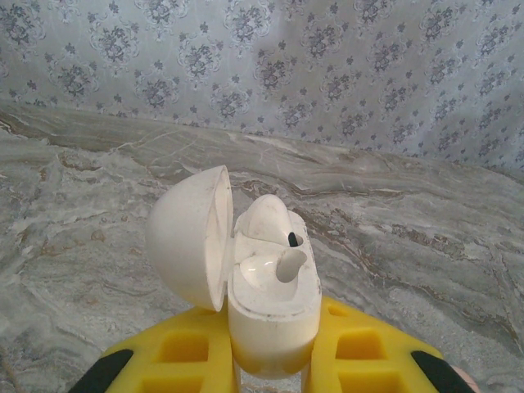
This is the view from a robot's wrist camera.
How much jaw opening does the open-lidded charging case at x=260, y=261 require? It's about 0.046 m across.
